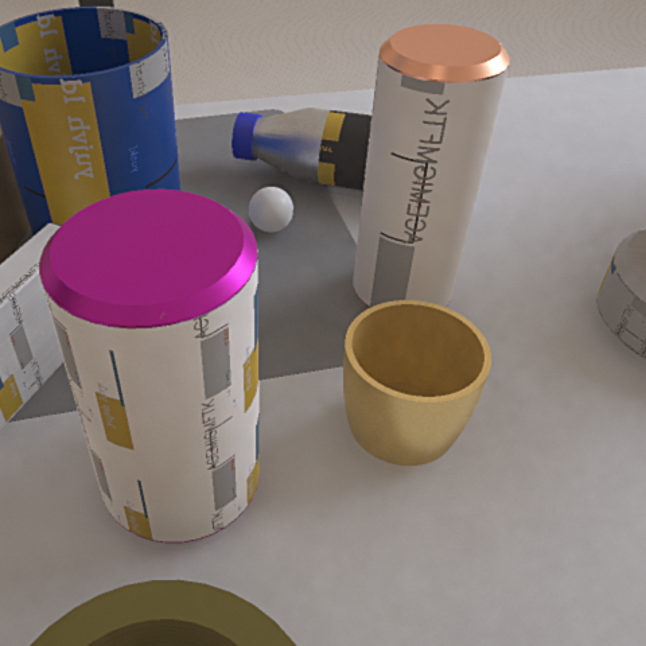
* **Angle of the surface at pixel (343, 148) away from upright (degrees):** 31
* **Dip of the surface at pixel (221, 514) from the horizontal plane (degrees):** 90
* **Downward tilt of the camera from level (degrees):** 43
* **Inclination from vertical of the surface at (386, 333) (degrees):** 3
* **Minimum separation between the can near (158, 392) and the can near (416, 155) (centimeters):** 10.3
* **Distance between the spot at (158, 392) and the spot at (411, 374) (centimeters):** 15.5
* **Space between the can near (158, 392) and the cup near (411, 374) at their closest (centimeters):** 3.9
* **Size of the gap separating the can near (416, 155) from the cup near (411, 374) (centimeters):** 3.5
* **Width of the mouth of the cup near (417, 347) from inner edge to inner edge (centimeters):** 5.3
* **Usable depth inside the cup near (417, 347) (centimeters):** 4.5
